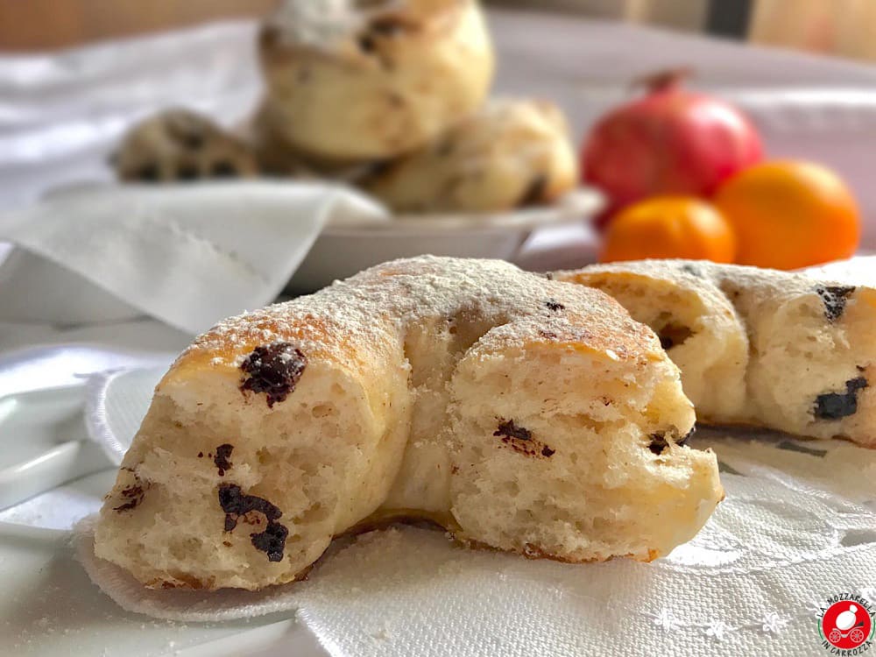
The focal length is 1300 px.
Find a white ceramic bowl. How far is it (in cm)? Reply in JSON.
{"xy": [431, 239], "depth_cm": 46.4}
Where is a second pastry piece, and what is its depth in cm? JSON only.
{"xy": [484, 164], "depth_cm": 57.2}
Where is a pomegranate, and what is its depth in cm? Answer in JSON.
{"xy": [667, 145], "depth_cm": 65.8}
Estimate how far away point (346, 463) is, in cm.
33.2
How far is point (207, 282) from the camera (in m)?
0.456
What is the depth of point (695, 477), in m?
0.333
